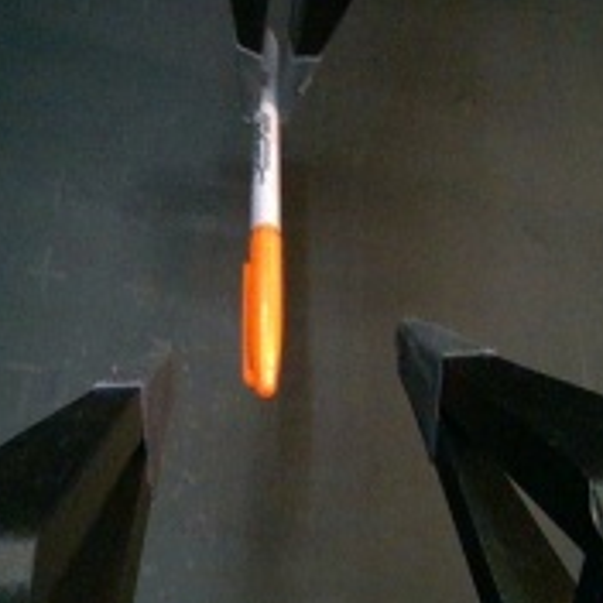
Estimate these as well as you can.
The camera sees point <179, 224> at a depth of 286 millimeters.
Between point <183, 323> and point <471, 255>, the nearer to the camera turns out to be point <183, 323>.
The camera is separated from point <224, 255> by 287 millimeters.
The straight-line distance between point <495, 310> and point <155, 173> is 199 millimeters.
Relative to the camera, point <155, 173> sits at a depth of 290 millimeters.
